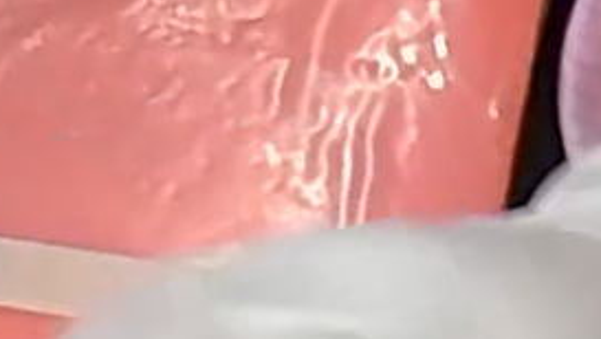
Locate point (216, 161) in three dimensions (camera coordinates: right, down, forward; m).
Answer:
(-0.021, -0.002, 0.356)

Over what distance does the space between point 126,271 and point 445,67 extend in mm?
103

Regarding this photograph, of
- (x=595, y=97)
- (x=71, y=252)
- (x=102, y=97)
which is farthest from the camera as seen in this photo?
(x=102, y=97)

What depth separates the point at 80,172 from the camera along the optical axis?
354 mm

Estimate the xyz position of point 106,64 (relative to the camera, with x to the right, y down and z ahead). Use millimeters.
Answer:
(-51, -28, 380)

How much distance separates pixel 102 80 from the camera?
1.235 ft

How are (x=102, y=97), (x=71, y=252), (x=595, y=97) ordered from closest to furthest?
(x=595, y=97), (x=71, y=252), (x=102, y=97)

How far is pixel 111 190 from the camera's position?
1.153 feet

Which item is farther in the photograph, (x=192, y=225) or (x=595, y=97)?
(x=192, y=225)

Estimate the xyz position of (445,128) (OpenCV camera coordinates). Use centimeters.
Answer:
(3.7, -1.0, 36.9)

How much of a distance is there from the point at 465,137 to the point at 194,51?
7.5 centimetres

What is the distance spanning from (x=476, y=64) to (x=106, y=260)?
112 millimetres

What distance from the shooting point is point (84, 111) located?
0.37 metres

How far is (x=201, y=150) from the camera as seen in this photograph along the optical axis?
0.36m

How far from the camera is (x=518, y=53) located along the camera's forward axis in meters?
0.39

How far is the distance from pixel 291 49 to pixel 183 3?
0.112ft

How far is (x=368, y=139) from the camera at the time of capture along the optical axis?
363 mm

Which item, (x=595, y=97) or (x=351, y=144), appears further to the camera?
(x=351, y=144)

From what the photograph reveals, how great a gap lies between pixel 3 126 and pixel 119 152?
0.03 m

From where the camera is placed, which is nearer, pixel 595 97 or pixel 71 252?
pixel 595 97

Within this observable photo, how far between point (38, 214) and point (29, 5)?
0.08 m

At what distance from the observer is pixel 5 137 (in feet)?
1.18

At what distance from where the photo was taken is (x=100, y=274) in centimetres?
33.5
